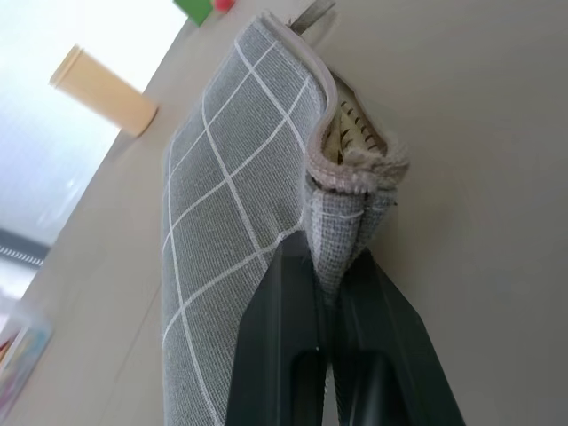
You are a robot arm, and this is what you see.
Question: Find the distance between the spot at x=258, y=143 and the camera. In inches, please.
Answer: 5.4 in

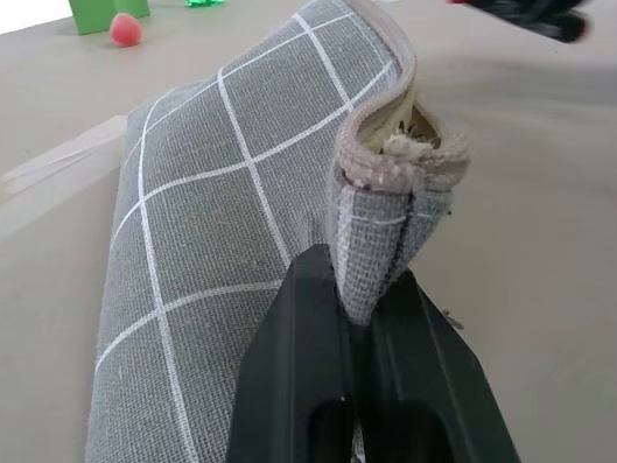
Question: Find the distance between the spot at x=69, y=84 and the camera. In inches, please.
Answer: 15.2 in

